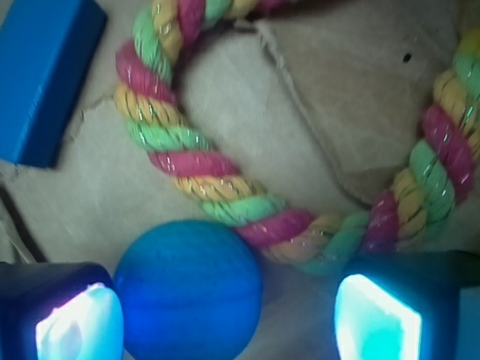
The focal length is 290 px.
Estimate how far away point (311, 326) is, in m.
0.093
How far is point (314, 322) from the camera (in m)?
0.093
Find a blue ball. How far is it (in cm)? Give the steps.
Pixel: (189, 283)
Endpoints: (123, 309), (261, 285)
Size in the image = √((261 − 123)² + (309 − 285)²) = 140 px
True size ≈ 3.5 cm
Distance from the camera = focal length × true size / size in the image = 290 × 3.5 / 140 = 7.2 cm
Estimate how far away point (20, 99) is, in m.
0.090
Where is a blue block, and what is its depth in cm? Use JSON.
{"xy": [26, 93], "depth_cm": 9.0}
